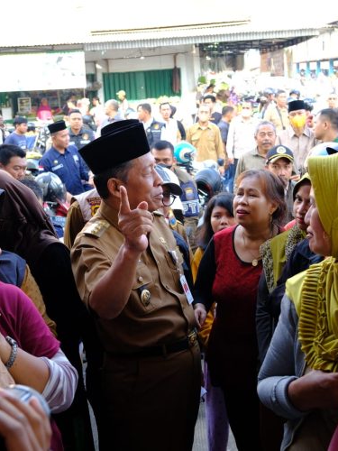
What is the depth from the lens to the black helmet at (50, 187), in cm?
560.9
